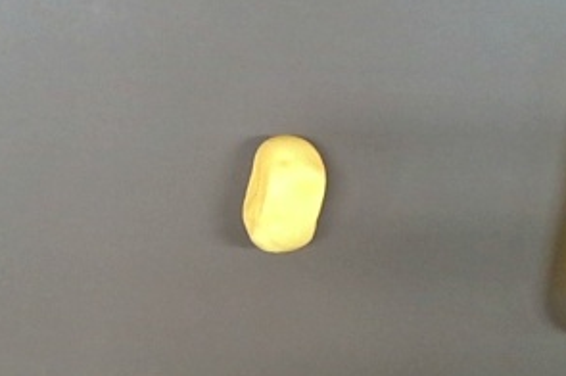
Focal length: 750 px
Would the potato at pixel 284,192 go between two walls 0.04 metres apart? No.
